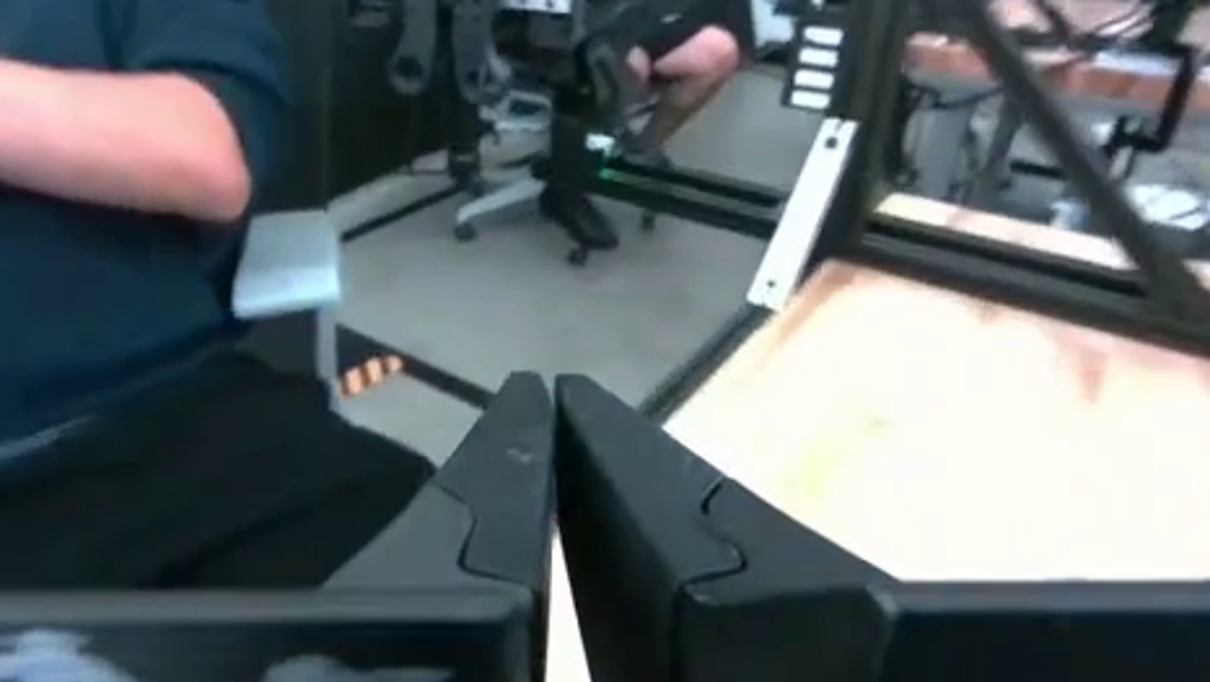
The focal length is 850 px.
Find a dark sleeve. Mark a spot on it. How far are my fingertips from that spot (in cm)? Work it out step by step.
Where the fingertips would meet: at (567, 421), depth: about 10.9 cm
Dark sleeve: at (198, 35), depth: about 54.4 cm
Forward = object depth - fingertip depth = 54.4 - 10.9 = 43.5 cm
Right of the fingertips: about -19.5 cm
Down from the fingertips: about -17.4 cm
Distance = sqrt(forward^2 + right^2 + down^2) = sqrt(43.5^2 + (-19.5)^2 + (-17.4)^2) = 50.7 cm
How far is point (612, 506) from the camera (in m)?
0.08
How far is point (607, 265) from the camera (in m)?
2.58
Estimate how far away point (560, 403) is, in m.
0.10
